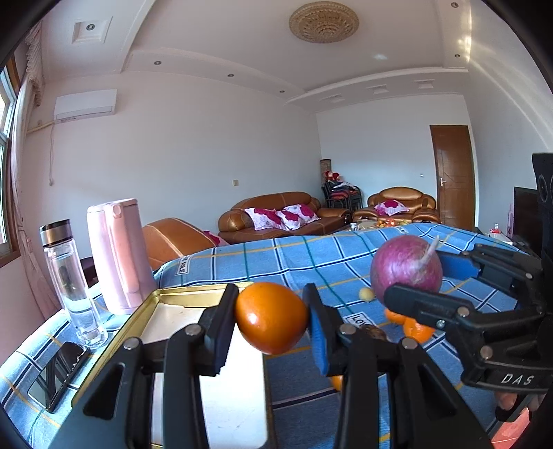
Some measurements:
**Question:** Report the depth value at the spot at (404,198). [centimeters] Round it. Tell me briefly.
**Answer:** That's 321 cm.

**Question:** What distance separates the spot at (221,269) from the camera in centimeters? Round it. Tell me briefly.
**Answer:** About 48 cm.

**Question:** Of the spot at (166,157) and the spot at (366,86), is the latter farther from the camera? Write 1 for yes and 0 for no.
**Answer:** 1

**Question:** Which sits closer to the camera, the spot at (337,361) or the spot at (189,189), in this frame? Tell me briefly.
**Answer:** The spot at (337,361) sits closer.

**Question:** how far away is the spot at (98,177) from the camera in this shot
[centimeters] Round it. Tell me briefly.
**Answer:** It's about 166 cm away.

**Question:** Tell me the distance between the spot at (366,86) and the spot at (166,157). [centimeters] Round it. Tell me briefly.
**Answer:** The distance is about 359 cm.

